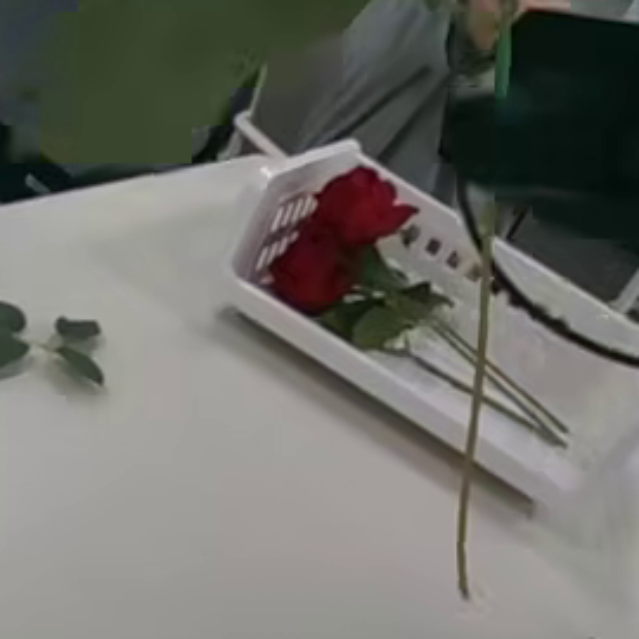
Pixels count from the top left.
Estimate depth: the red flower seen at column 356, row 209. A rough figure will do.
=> About 31 inches from the camera.
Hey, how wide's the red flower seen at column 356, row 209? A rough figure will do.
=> About 3 inches across.
